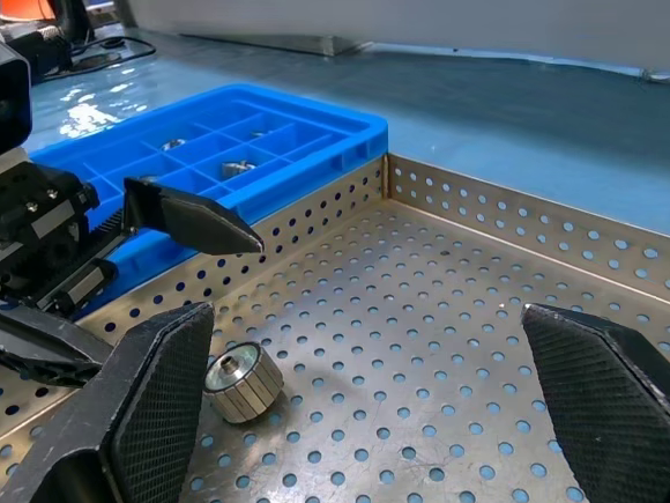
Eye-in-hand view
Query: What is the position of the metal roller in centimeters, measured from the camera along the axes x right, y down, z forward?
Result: -3.3, 4.6, 20.8
